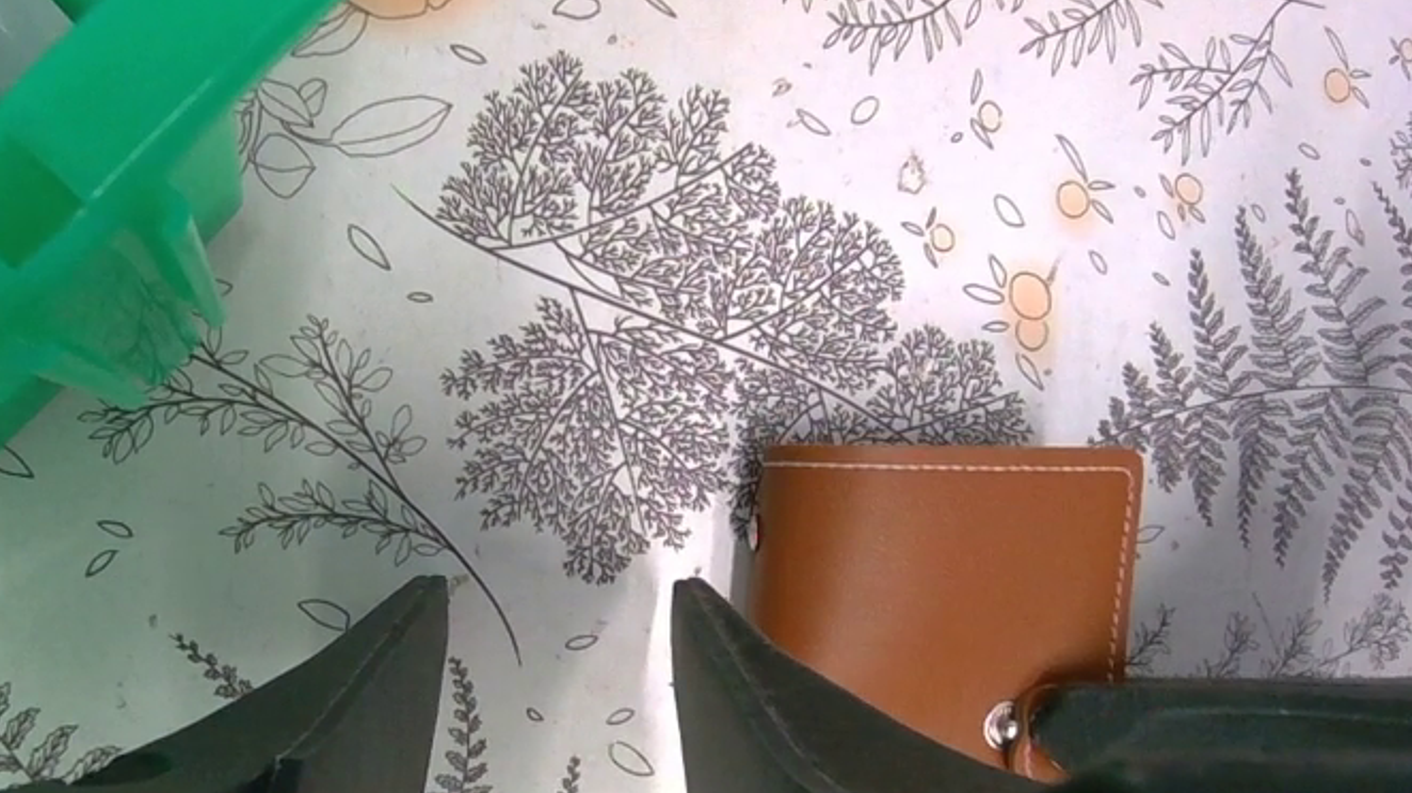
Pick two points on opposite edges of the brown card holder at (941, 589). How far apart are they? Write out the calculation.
Physical span: about 7.2 cm
Edge pixels: (754, 581), (1126, 613)
Apparent span = sqrt((1126 - 754)^2 + (613 - 581)^2) = 373 px
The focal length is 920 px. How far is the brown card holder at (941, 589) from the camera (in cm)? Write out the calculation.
Distance = focal length * physical span / apparent span = 920 * 7.2 / 373 = 17.8 cm
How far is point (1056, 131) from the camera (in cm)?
19.1
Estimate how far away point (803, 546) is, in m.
0.162
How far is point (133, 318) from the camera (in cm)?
9.5
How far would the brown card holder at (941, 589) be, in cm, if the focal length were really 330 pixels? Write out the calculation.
Distance = focal length * physical span / apparent span = 330 * 7.2 / 373 = 6.4 cm
